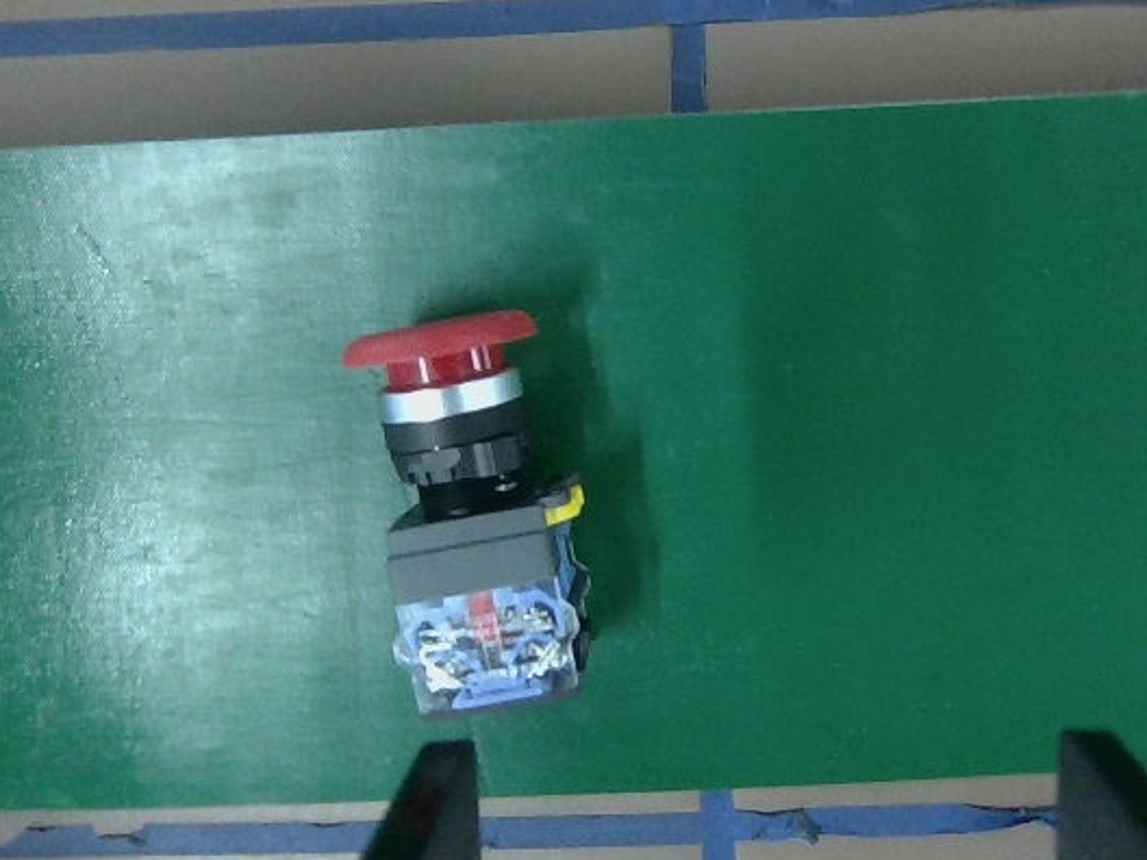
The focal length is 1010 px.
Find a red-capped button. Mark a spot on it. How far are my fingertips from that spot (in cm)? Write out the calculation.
Where the fingertips would meet: at (760, 761), depth ≈ 16.0 cm
Red-capped button: at (448, 352), depth ≈ 20.4 cm
Ahead = object depth − fingertip depth = 20.4 − 16.0 = 4.4 cm
Right of the fingertips ≈ -6.0 cm
Down from the fingertips ≈ -6.7 cm
Straight-line distance = √(ahead² + right² + down²) = √(4.4² + (-6.0)² + (-6.7)²) = 10.0 cm
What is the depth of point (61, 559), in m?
0.230
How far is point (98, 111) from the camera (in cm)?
28.7
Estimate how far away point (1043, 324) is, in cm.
22.2
